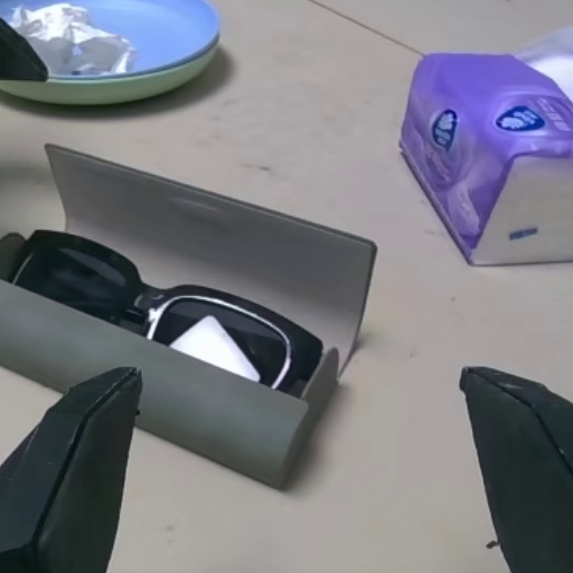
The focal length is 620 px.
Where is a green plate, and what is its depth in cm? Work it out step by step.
Location: (90, 92)
Endpoints: (7, 92), (201, 70)
Size in pixels = sqrt((201 - 7)^2 + (92 - 70)^2) = 195 px
Real size: about 13.0 cm
Distance from the camera = focal length * real size / size in pixels = 620 * 13.0 / 195 = 41.3 cm
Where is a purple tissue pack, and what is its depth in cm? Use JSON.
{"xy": [537, 164], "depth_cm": 27.3}
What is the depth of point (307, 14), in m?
0.584
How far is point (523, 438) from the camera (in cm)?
10.0
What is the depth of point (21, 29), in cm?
38.5
